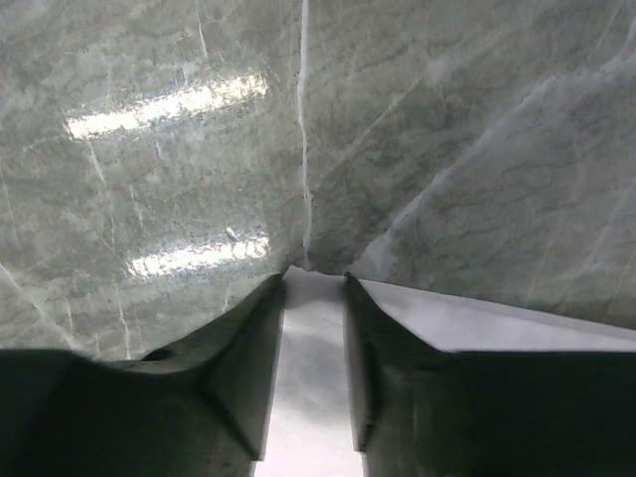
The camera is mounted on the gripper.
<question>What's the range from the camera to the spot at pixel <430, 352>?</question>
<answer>about 77 millimeters</answer>
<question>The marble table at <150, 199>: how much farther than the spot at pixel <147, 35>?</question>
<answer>about 22 millimeters</answer>
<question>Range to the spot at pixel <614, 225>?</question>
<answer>about 137 millimeters</answer>
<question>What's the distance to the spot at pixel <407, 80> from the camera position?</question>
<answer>about 122 millimeters</answer>
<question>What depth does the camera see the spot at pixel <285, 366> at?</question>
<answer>about 164 millimeters</answer>
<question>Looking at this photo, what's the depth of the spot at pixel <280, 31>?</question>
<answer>about 118 millimeters</answer>
